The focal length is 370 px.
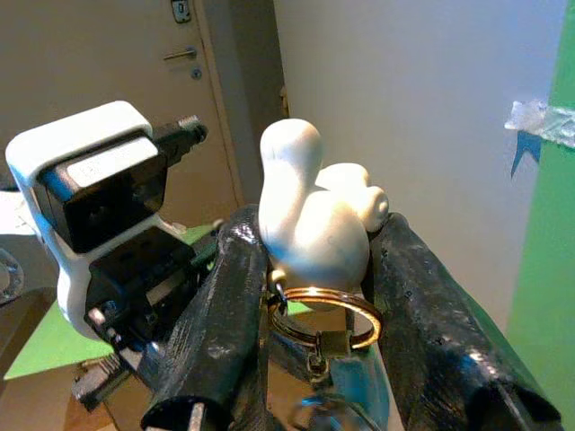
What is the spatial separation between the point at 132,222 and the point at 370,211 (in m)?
0.108

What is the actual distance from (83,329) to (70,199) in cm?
7.6

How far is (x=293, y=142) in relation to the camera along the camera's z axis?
0.269 ft

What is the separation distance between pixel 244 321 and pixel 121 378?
0.116 m

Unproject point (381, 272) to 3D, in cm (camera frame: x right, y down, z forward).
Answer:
(2.0, 1.3, 7.9)

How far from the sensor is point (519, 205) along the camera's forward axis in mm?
302

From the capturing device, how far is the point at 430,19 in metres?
0.373

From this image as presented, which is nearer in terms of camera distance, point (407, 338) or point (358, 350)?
point (407, 338)

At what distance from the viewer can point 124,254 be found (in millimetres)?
151

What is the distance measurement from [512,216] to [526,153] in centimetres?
5.7

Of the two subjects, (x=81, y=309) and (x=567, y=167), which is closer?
(x=81, y=309)

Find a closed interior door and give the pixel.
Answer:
[99, 53]

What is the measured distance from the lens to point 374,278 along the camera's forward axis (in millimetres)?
83

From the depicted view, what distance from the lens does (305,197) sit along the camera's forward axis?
82 millimetres

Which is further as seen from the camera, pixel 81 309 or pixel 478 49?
pixel 478 49

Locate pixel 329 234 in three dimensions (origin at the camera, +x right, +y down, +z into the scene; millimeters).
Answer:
(9, 5, 78)

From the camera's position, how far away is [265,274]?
0.240ft

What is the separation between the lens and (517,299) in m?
0.323
